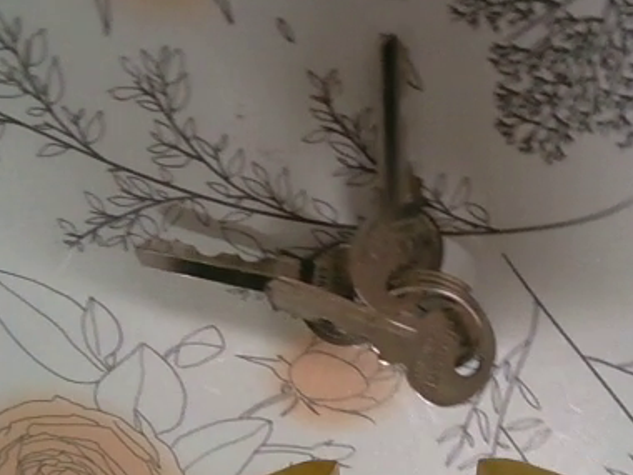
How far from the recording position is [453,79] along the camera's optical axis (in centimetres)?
9.1

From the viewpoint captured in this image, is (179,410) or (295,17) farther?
(179,410)

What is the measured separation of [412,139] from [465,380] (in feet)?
0.134

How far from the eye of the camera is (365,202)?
0.326ft

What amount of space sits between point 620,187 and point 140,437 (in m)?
0.092

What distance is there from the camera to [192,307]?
109 mm

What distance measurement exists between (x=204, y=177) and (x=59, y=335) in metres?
0.038

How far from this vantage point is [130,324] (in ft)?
0.365

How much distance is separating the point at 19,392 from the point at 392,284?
6.9cm

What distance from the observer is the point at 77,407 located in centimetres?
11.8

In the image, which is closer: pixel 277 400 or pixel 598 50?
pixel 598 50

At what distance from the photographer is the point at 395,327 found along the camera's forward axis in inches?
3.93

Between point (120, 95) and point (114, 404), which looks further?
point (114, 404)

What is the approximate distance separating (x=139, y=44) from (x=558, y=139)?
62 mm

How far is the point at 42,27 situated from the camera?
95mm

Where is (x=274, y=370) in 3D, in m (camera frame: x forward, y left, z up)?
(0.112, 0.007, -0.023)

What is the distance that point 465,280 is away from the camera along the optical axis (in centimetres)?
10.2

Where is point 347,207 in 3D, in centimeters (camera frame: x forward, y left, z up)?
(10.0, -0.5, 0.5)

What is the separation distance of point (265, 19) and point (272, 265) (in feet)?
0.117

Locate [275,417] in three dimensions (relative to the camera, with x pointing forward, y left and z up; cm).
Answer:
(11.5, 0.7, -3.2)

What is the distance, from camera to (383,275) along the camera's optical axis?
0.318 ft
